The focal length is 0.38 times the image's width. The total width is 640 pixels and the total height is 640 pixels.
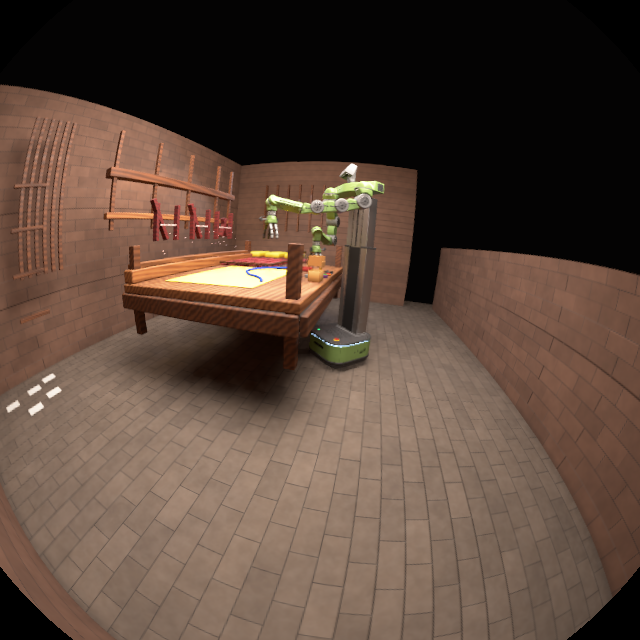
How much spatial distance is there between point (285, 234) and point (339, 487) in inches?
169.78

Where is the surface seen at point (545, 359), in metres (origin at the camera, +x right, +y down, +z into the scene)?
(1.611, 0.282, 1.194)

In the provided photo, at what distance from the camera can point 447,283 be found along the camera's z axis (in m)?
3.649

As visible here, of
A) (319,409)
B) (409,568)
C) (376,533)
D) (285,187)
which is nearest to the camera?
(409,568)

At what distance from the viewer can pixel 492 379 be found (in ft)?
6.186

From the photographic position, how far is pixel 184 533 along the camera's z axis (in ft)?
1.887

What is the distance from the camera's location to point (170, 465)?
880 mm

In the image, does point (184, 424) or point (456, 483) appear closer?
point (456, 483)

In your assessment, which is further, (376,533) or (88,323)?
(88,323)

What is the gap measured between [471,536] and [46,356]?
3.302m

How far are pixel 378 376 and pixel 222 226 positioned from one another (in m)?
2.190

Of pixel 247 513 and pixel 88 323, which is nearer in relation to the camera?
pixel 247 513

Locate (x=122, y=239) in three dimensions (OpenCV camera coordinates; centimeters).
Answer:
(-225.3, -91.8, 202.7)

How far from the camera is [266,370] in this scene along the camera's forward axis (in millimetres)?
1887

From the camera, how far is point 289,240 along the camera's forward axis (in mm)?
4451

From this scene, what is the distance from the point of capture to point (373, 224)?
5.963 ft

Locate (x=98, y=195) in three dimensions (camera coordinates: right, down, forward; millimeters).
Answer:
(-2285, -1284, 1526)

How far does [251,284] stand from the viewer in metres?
1.434

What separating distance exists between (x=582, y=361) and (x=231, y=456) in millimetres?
2056

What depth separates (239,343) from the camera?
91.23 inches

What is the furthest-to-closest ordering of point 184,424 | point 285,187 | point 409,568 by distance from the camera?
1. point 285,187
2. point 184,424
3. point 409,568

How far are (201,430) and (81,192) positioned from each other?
2.500m

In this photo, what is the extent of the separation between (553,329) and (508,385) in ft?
2.282
